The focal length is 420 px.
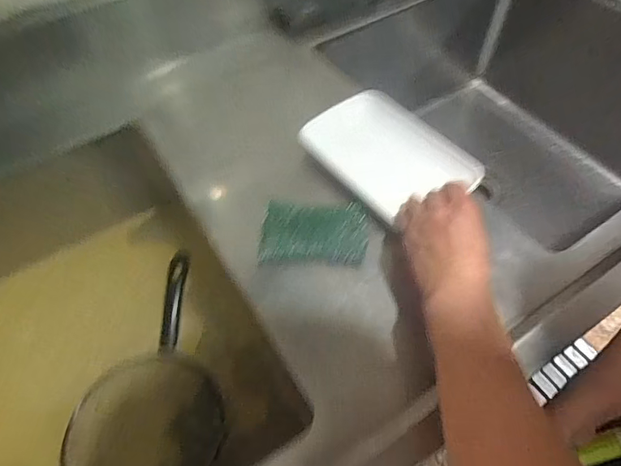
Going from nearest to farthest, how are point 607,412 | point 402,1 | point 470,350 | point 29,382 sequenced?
point 470,350, point 607,412, point 29,382, point 402,1

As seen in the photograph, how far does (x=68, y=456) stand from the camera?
20.72 inches

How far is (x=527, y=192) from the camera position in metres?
0.852

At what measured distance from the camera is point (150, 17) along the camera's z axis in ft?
2.182

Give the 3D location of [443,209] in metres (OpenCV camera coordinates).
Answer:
(0.119, -0.021, 0.374)

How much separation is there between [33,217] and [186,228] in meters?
0.298

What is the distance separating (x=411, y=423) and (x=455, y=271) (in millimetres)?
137

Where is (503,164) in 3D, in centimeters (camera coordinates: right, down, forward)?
(41.8, -14.9, 90.4)

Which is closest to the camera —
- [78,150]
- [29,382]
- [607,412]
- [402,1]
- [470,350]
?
[470,350]

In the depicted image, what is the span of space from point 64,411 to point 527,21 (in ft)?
3.615

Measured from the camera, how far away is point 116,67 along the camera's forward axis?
65.2 centimetres

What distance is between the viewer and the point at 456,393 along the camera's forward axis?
29.7 centimetres

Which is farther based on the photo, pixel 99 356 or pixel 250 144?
pixel 250 144

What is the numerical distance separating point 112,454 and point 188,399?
0.107 m

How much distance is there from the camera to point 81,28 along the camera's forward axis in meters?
0.596

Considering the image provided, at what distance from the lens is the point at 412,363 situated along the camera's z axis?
0.400 metres

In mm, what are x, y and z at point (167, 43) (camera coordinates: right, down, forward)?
(-241, -320, 705)

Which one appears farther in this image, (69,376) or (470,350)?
(69,376)

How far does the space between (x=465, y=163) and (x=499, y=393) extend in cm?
28.4

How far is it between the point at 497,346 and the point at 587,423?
21.6 cm

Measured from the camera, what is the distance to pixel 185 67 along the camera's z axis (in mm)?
679

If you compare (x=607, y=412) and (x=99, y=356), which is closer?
(x=607, y=412)

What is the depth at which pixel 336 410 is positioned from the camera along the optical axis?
0.379m
